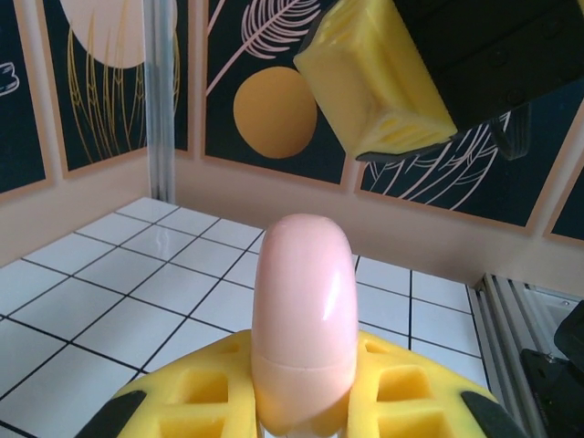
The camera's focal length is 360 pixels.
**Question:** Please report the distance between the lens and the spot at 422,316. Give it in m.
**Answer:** Approximately 0.563 m.

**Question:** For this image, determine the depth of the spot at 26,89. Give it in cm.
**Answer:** Approximately 50.8 cm.

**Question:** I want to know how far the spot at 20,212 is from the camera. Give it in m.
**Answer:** Approximately 0.544 m.

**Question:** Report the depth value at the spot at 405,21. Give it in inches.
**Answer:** Approximately 4.8 in.

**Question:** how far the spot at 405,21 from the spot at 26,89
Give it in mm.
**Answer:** Approximately 579 mm.

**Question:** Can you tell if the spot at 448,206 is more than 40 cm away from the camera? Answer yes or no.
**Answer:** Yes.

